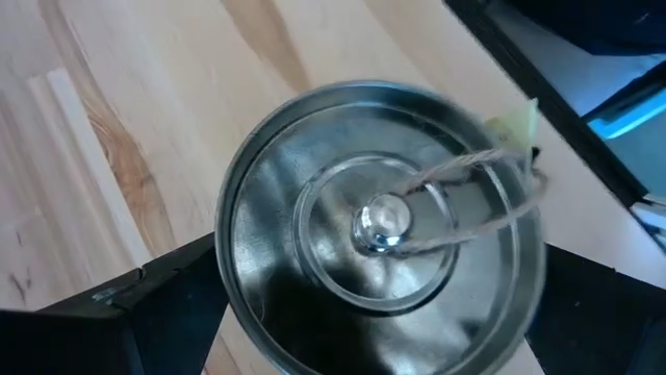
depth from camera for the point at 87,55
[centimeters] Format: JSON Answer: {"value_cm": 18.7}
depth from camera for the point at 203,60
[centimeters] Format: JSON Answer: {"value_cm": 19.5}
depth from camera for the point at 261,199
[centimeters] Format: JSON Answer: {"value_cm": 9.5}
depth from camera for the point at 336,296
[centimeters] Format: JSON Answer: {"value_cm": 9.0}
depth from camera for the point at 447,183
[centimeters] Format: JSON Answer: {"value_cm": 9.7}
depth from camera for the point at 296,114
[centimeters] Format: JSON Answer: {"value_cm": 10.0}
